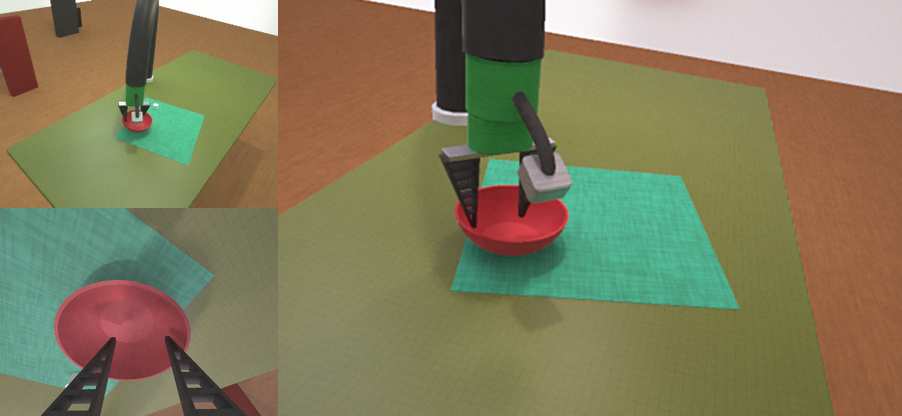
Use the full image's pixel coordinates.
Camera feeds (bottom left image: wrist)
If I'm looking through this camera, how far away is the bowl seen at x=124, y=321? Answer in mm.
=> Roughly 135 millimeters.
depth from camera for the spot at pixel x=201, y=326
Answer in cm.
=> Estimated at 14.6 centimeters.
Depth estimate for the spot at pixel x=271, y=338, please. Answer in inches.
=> I'd say 6.2 inches.
